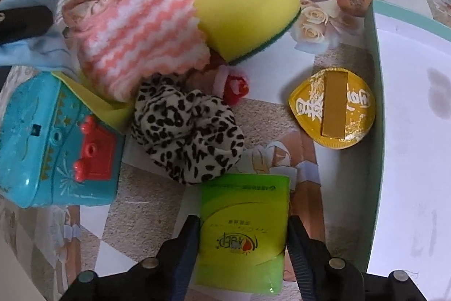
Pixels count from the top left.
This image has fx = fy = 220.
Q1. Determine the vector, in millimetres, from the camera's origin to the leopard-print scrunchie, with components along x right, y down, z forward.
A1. (-25, -14, 109)

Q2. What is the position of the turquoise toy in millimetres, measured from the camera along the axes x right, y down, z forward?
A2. (-92, -4, 85)

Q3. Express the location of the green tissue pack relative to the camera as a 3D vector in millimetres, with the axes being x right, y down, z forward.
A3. (3, 24, 109)

